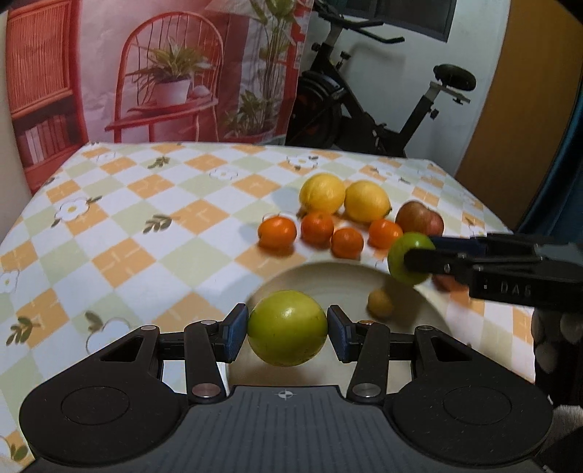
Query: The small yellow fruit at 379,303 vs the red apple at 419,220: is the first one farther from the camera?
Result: no
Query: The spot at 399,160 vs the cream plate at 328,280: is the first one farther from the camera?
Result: yes
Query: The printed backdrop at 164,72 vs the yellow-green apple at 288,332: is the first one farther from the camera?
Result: yes
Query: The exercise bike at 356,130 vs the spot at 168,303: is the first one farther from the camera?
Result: yes
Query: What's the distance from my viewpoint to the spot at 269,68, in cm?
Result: 102.7
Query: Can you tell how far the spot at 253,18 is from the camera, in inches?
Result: 30.8
